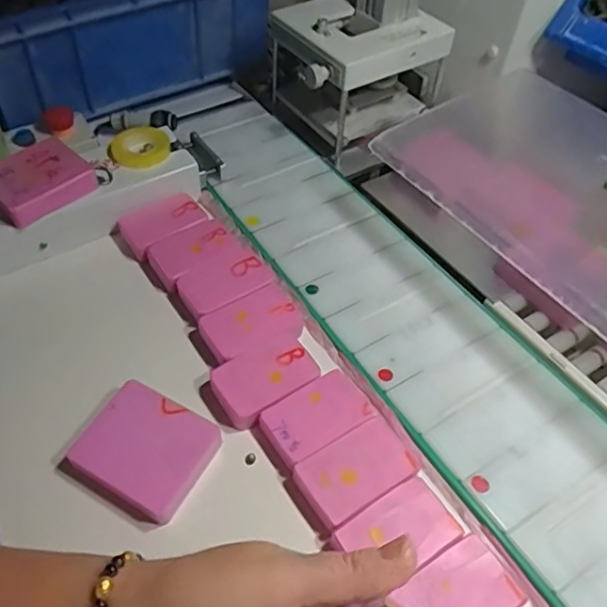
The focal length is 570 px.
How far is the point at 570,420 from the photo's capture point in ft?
1.337

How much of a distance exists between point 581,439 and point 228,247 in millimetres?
297

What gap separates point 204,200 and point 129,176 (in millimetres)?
78

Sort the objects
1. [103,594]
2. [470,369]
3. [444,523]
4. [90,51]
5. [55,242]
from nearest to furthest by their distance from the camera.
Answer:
[103,594] < [444,523] < [470,369] < [55,242] < [90,51]

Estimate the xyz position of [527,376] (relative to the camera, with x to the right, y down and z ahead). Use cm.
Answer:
(16.1, 5.3, 42.8)

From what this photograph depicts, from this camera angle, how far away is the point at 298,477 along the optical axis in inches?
14.23

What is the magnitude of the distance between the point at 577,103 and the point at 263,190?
278 mm

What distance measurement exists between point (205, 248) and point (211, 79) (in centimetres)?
30.7

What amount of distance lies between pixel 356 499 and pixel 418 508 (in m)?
0.037

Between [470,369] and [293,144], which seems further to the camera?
[293,144]

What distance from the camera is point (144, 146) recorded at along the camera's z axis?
0.515 m

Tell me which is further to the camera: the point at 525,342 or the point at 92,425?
the point at 525,342

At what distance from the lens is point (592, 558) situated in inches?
13.70

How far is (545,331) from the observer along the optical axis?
0.468 m

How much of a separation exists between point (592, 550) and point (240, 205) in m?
0.380

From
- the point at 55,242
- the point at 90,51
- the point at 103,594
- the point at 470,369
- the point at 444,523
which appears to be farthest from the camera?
the point at 90,51

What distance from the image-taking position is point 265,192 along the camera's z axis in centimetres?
55.0

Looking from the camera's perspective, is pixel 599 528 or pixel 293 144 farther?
pixel 293 144

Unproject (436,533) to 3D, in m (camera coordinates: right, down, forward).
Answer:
(0.077, 0.134, 0.341)

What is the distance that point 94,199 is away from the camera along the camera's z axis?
0.481 m

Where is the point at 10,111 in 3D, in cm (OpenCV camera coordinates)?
(-32.3, -21.2, 61.0)

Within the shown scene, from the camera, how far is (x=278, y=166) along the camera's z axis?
576mm

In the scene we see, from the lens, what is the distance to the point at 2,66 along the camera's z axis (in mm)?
539
